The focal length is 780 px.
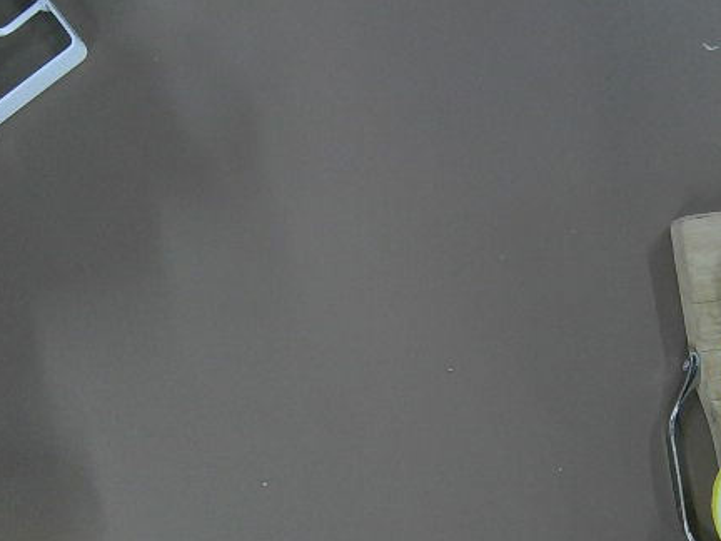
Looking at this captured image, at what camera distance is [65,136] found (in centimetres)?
38.4

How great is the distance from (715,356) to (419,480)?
14.7 centimetres

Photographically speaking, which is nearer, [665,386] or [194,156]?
[665,386]

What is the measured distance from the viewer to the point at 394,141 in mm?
375

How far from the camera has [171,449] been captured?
0.365m

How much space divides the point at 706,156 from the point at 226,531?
0.947 ft

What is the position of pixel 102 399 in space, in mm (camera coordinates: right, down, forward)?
(-120, 61, 370)

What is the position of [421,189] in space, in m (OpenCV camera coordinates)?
(0.029, -0.039, 0.371)

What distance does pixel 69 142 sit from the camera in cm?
38.4

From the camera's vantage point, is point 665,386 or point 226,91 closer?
point 665,386

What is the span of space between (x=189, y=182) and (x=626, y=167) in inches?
8.22

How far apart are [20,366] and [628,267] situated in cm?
29.0

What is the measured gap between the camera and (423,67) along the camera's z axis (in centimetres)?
37.7

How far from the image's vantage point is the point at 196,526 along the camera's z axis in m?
0.361

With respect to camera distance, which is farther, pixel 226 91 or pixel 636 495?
pixel 226 91

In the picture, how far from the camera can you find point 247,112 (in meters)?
0.380

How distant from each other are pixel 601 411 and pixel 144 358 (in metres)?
0.216

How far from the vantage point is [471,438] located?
1.173 ft

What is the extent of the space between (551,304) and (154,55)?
0.735ft

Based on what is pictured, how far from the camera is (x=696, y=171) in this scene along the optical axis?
14.35 inches

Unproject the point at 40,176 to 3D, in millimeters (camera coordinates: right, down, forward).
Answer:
(-151, -44, 383)
